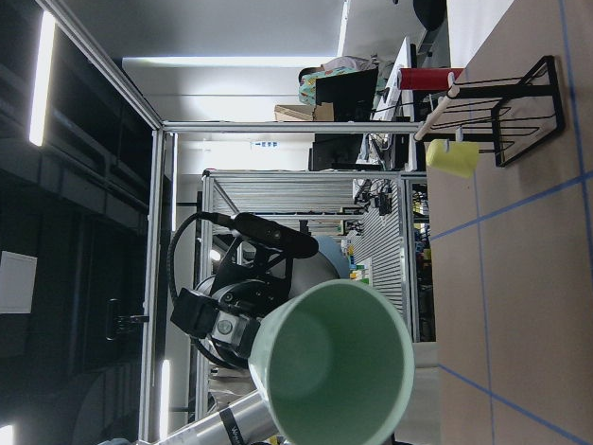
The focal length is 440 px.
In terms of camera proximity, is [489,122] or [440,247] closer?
[489,122]

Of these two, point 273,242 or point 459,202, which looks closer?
point 273,242

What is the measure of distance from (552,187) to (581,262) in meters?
0.14

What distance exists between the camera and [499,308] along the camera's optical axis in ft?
3.12

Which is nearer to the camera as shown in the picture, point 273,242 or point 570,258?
point 273,242

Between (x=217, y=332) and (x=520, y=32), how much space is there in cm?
85.6

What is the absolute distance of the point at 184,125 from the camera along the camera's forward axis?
155.1 centimetres

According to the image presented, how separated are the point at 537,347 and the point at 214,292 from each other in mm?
663

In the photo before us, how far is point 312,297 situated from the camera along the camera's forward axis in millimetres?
223

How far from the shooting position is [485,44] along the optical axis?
3.293ft

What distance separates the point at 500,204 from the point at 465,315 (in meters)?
0.35

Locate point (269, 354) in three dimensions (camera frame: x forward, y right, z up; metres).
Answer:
(0.190, -0.012, -0.057)

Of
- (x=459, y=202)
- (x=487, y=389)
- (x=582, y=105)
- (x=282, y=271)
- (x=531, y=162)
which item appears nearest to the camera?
(x=282, y=271)

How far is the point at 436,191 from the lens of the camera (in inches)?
54.45

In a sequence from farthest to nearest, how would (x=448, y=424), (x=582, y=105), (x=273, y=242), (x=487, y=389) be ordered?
(x=448, y=424)
(x=487, y=389)
(x=582, y=105)
(x=273, y=242)

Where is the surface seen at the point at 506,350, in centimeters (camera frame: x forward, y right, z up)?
(91.7, 44.1, -26.9)

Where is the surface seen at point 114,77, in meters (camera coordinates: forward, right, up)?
(1.153, -0.482, 0.385)

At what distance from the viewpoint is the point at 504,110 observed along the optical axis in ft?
2.98

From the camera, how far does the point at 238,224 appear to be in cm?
40.1

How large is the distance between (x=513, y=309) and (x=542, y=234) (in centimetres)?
19.2

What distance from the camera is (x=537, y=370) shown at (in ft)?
2.61

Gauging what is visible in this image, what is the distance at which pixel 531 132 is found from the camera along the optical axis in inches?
31.53

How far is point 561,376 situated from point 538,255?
8.13 inches
